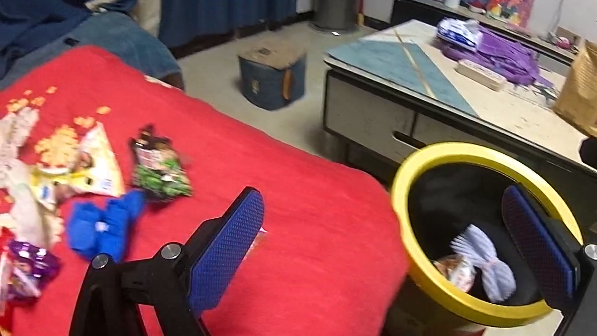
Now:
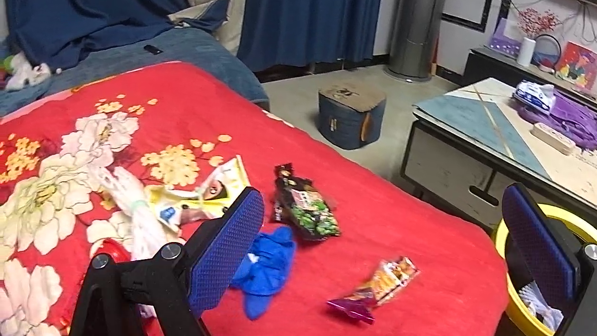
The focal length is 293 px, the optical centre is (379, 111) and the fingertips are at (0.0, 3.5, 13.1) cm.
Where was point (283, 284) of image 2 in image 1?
[122, 251]
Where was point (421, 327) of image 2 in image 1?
[267, 304]
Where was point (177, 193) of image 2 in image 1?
[49, 171]
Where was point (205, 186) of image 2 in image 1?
[75, 160]
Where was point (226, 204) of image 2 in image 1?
[89, 175]
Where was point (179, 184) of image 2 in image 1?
[60, 163]
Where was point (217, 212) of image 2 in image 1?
[81, 184]
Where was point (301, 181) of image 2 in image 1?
[157, 139]
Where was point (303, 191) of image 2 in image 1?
[154, 149]
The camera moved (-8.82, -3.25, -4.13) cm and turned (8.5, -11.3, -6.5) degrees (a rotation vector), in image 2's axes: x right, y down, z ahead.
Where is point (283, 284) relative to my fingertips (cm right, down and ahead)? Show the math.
Match in image 1: (122, 251)
Lens distortion: too large to triangulate
Depth by eye ≈ 18.1 cm
Right of the camera ≈ -7.1 cm
Down from the camera ≈ 12.8 cm
Offset = (right, down, depth) - fingertips = (-7.1, 12.8, 18.1) - (0.0, 3.5, 13.1) = (-7.1, 9.3, 5.0) cm
Between the fingers? no
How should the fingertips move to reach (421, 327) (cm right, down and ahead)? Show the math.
Match in image 1: (267, 304)
Lens distortion: too large to triangulate
Depth by eye ≈ 17.7 cm
Right of the camera ≈ 3.2 cm
Down from the camera ≈ 16.5 cm
Offset = (right, down, depth) - fingertips = (3.2, 16.5, 17.7) - (0.0, 3.5, 13.1) = (3.2, 13.0, 4.6) cm
Between the fingers? no
